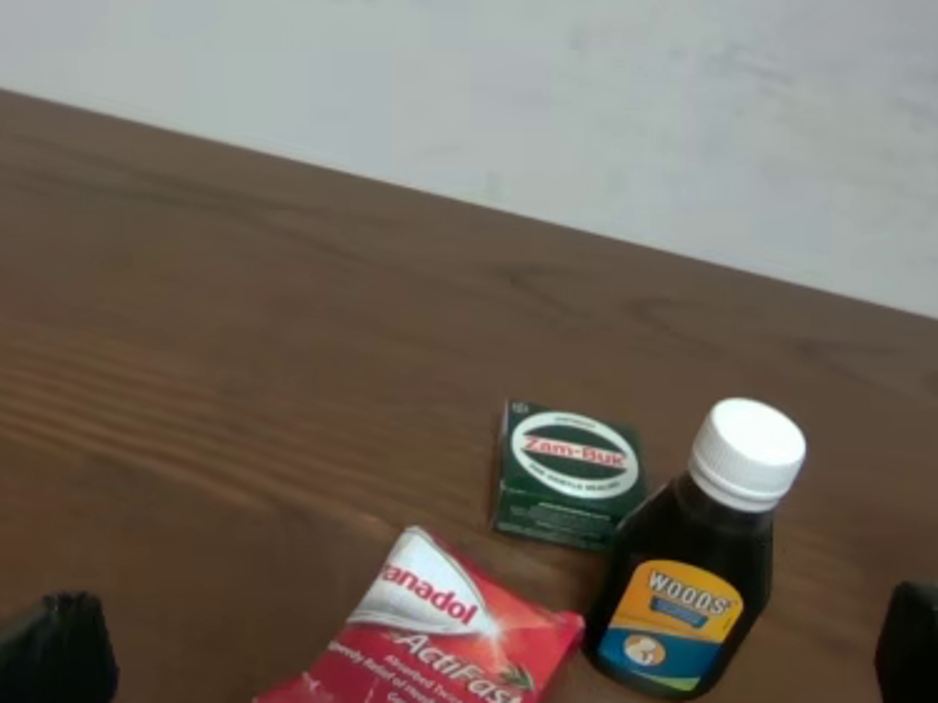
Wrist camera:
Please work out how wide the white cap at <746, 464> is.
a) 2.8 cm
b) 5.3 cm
a
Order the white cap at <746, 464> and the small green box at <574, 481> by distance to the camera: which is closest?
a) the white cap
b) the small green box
a
